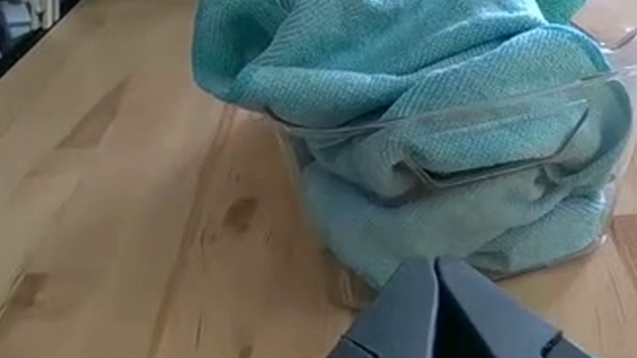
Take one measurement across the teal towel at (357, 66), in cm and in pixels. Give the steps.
Physical size ≈ 19.5 cm
Opposite edges: (199, 7), (615, 162)
Apparent size = √((615 - 199)² + (162 - 7)²) = 444 px
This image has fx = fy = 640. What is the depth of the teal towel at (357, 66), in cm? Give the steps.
Depth = focal length × physical size / apparent size = 640 × 19.5 / 444 = 28.1 cm
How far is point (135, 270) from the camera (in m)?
0.334
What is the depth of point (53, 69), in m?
0.560
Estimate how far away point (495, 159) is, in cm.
24.6
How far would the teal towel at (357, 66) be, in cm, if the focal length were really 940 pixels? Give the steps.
Depth = focal length × physical size / apparent size = 940 × 19.5 / 444 = 41.3 cm
